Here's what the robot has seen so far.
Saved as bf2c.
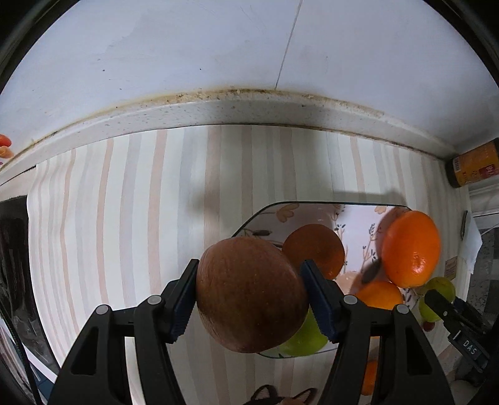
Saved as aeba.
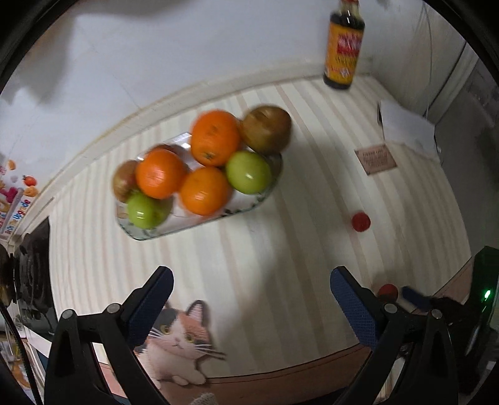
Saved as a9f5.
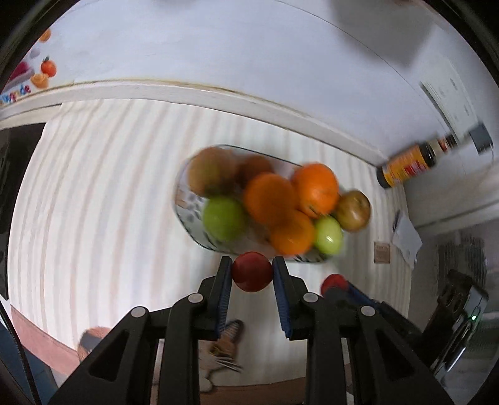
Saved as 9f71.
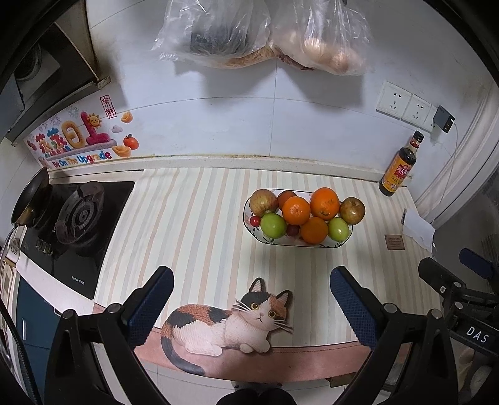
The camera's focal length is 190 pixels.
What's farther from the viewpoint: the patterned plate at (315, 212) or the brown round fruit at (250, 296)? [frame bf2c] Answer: the patterned plate
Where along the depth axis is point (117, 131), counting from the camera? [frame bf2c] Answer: 17.8 cm
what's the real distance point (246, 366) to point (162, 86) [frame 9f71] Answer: 64.8 cm
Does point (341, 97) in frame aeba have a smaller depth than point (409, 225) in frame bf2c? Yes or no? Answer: no
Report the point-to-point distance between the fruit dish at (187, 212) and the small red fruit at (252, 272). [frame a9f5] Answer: 15.7 cm
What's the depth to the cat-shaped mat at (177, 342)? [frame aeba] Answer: 21.6 cm
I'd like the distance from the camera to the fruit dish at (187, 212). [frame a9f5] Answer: 24.2 cm
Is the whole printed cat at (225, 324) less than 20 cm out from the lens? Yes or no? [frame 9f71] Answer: no
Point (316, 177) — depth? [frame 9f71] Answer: 55.7 cm
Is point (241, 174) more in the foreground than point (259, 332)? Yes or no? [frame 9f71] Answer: no
